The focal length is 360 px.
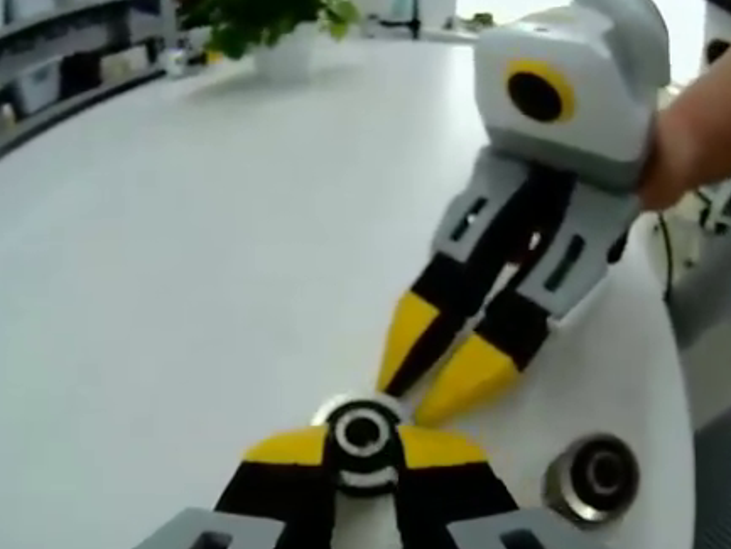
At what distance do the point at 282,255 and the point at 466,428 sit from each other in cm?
15.2

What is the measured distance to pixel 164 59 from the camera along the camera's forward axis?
31.55 inches

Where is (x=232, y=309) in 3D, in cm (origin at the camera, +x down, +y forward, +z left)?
(2.0, 19.2, 7.5)

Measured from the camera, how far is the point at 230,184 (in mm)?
304

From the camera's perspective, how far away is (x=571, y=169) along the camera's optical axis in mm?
127

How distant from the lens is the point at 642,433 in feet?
0.423

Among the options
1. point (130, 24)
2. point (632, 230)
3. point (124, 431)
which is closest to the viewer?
point (124, 431)

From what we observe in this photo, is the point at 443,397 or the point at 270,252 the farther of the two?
the point at 270,252

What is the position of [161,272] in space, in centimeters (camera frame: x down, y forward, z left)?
(0.0, 21.4, 13.7)

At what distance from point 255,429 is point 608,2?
219 millimetres

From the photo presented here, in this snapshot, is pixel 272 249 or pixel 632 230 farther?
pixel 632 230

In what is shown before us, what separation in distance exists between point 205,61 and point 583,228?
1.130 meters

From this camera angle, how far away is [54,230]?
25.6cm

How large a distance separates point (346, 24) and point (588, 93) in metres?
0.673

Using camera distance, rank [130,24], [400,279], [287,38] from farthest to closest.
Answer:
[130,24] → [287,38] → [400,279]

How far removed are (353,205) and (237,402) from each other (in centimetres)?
17.6

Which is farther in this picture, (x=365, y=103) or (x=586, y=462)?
(x=365, y=103)

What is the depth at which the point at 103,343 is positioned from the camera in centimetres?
16.7

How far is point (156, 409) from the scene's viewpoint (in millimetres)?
142

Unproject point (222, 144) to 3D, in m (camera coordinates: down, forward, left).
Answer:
(-0.154, 0.386, 0.171)

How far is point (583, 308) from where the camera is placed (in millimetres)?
195

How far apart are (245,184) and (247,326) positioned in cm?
16.7

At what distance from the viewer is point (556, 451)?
13.0cm
